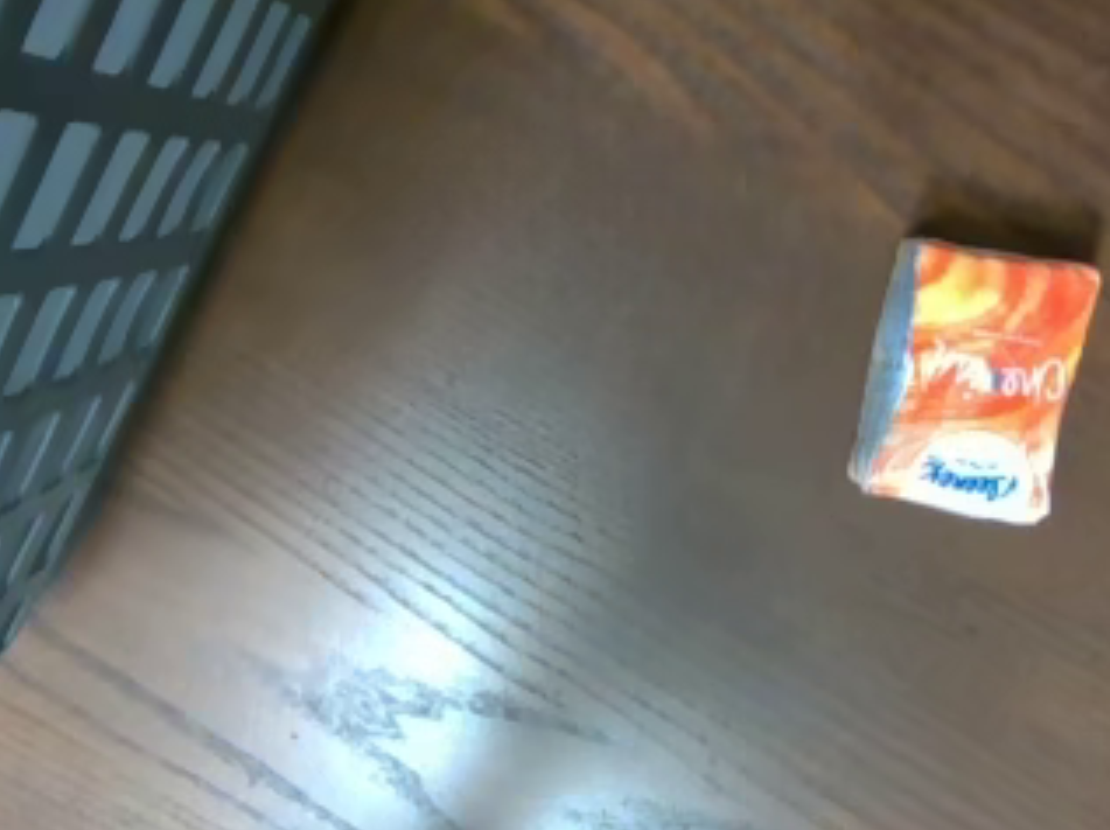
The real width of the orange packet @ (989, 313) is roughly 5.6 cm.
